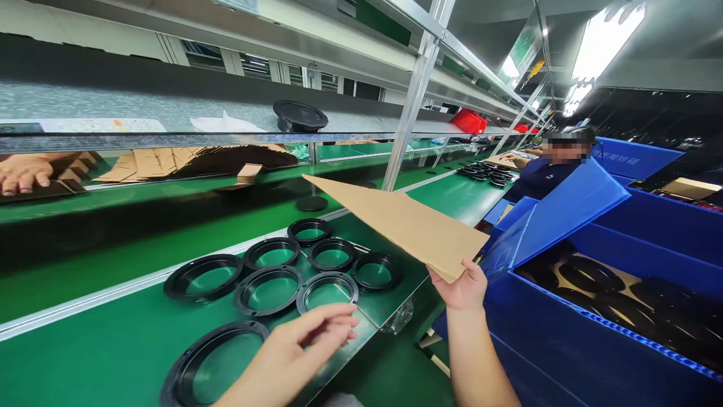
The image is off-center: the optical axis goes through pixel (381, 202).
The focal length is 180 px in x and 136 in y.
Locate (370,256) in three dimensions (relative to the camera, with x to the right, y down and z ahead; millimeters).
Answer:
(-33, 214, 536)

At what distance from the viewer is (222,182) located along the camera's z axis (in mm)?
836

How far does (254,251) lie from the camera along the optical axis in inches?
17.64

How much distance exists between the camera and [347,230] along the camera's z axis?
0.592 m

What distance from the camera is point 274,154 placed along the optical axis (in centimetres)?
101.6

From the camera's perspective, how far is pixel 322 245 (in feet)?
1.638

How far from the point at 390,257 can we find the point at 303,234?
0.297 metres

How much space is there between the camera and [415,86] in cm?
54.4

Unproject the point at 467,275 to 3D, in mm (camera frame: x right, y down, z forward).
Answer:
(156, 177, 326)

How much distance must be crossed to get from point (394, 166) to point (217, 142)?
548 mm

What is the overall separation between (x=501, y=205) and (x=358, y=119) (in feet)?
3.473

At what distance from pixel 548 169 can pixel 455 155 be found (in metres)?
2.607

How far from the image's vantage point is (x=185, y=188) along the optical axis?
32.34 inches

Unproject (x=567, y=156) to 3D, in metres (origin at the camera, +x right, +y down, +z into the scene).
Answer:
(1.051, -0.341, 1.015)

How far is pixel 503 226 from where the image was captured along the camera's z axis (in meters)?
0.858

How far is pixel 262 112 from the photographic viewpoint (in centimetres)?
45.0
